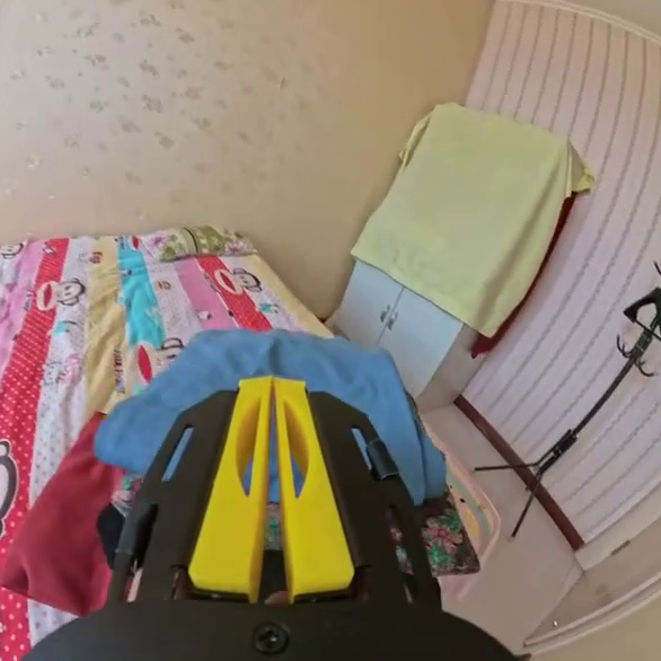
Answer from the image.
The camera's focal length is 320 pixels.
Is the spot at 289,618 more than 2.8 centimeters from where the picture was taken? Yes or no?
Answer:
yes
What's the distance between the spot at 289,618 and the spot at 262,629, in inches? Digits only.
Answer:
0.2
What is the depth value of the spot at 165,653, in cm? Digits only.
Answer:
2.7
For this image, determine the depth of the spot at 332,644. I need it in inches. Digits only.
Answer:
1.4
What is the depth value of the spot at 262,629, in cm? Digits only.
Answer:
3.6
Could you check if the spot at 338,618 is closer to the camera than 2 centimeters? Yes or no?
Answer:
no
